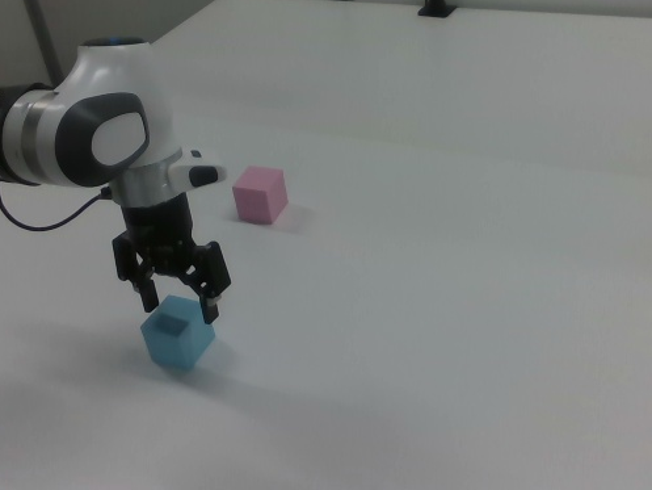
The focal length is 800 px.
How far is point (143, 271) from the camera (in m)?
0.947
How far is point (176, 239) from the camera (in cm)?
90.0
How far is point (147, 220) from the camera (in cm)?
88.0
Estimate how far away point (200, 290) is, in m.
0.923
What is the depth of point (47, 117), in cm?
75.2
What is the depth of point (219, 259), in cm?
91.6
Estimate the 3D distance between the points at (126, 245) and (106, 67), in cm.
25.4
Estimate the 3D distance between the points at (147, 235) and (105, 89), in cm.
18.4
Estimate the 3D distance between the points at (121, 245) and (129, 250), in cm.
1.3
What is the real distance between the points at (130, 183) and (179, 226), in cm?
8.0
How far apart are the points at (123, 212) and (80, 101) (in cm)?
17.1
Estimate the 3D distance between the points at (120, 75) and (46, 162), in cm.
11.5
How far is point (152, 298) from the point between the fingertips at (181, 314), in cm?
4.5
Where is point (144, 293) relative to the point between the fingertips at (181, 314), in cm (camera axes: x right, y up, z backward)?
-4.6, 2.5, -0.2
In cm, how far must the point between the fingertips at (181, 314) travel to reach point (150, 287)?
5.3
